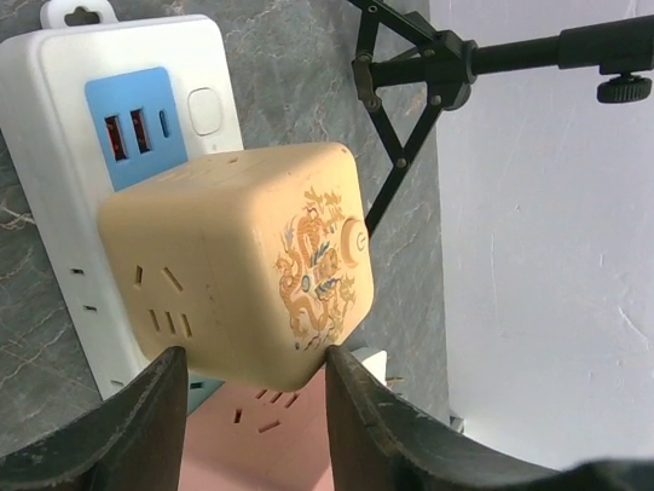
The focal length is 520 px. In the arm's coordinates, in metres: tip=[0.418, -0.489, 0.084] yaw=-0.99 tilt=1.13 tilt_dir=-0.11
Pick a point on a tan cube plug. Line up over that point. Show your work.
Tan cube plug: at (236, 260)
Going straight down, the gripper lands at: (254, 357)
Offset right in the picture ≈ -0.021 m
Offset up in the picture ≈ 0.030 m
Picture right, in the arm's axes = (cos(yaw), sin(yaw)) = (cos(-0.99), sin(-0.99)) = (0.549, -0.836)
Picture up, in the arm's axes = (-sin(yaw), cos(yaw)) = (0.836, 0.549)
Move = offset right × picture right + offset up × picture up = -0.021 × (0.549, -0.836) + 0.030 × (0.836, 0.549) = (0.014, 0.034) m
New position = tip + move = (0.418, -0.489) + (0.014, 0.034) = (0.432, -0.455) m
Length of the move = √(0.014² + 0.034²) = 0.037 m
Lined up already (within 0.02 m)? 0.037 ≥ 0.02, so no
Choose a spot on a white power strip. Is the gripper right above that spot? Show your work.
White power strip: at (42, 121)
Going straight down, the gripper lands at: (254, 357)
Offset right in the picture ≈ -0.037 m
Offset up in the picture ≈ 0.065 m
Picture right, in the arm's axes = (cos(yaw), sin(yaw)) = (cos(-0.99), sin(-0.99)) = (0.549, -0.836)
Picture up, in the arm's axes = (-sin(yaw), cos(yaw)) = (0.836, 0.549)
Move = offset right × picture right + offset up × picture up = -0.037 × (0.549, -0.836) + 0.065 × (0.836, 0.549) = (0.034, 0.067) m
New position = tip + move = (0.418, -0.489) + (0.034, 0.067) = (0.452, -0.422) m
Length of the move = √(0.034² + 0.067²) = 0.075 m
Lined up (within 0.02 m)? 0.075 ≥ 0.02, so no
